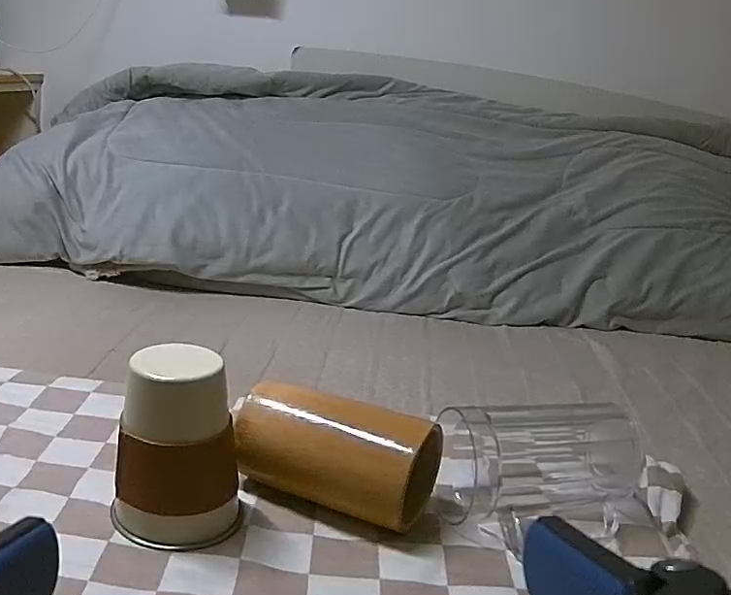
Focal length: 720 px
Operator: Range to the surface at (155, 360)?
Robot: 389 mm.
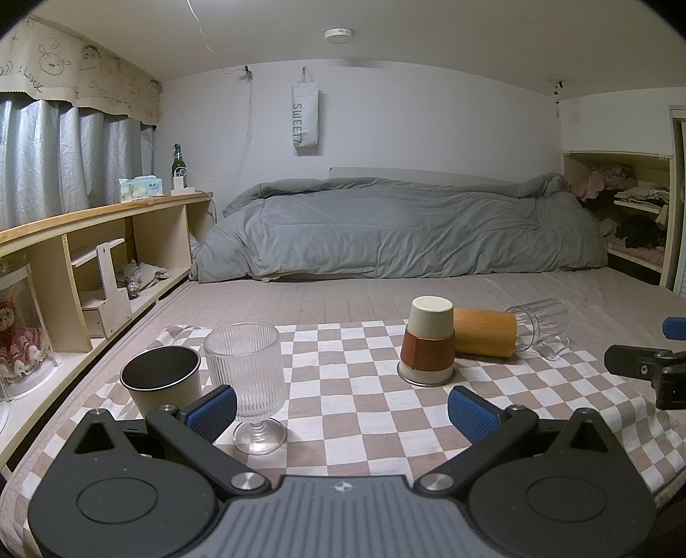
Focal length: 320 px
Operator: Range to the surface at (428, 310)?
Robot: 381 mm.
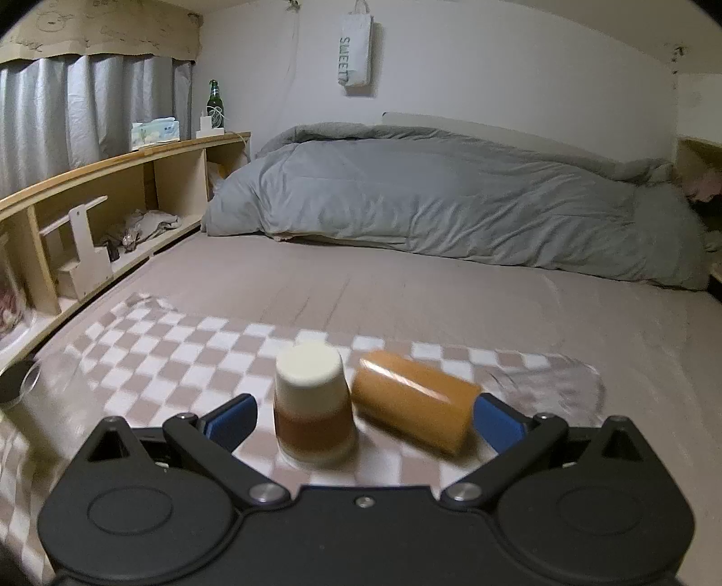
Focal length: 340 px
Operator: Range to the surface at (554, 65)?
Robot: 883 mm.
